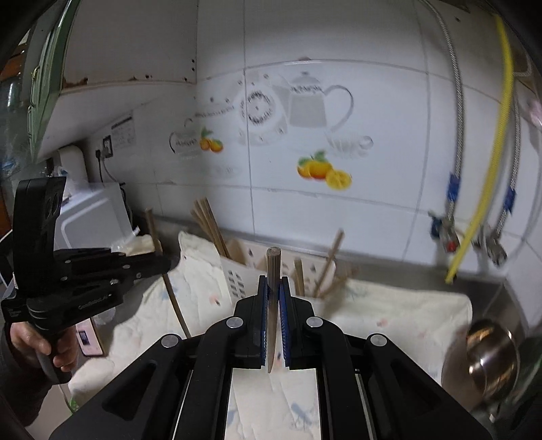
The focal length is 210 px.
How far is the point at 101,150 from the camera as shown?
23.53 inches

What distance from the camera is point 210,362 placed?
0.188ft

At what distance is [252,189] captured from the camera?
427 mm

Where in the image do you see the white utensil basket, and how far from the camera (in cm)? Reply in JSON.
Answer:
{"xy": [236, 281], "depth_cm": 36.0}

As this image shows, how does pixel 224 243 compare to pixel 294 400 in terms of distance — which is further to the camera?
pixel 224 243

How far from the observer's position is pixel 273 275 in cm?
12.4

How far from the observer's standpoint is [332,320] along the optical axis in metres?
0.377

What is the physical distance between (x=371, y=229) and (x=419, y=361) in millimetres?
281

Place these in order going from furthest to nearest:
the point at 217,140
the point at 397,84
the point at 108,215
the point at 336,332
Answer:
the point at 108,215 → the point at 217,140 → the point at 397,84 → the point at 336,332

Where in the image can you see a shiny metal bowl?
(491,358)

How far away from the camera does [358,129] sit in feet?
0.955

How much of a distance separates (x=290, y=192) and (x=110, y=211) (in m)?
0.526

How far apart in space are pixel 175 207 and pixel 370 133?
519 mm

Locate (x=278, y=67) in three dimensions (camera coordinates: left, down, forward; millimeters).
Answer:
(-15, -287, 286)

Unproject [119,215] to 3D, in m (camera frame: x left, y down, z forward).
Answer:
(0.469, -0.046, 0.525)

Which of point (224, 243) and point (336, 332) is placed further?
point (224, 243)

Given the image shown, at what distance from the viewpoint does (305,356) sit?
6.6 cm

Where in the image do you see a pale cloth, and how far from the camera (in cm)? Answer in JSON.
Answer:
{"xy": [389, 311], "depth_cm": 35.8}

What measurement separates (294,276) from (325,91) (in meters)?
0.322

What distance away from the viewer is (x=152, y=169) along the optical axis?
52.4 cm
